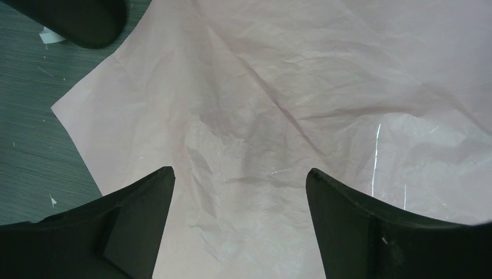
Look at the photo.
Are the gripper fingertips closer than 10 centimeters to the paper at (250, 91)? Return a boolean.
False
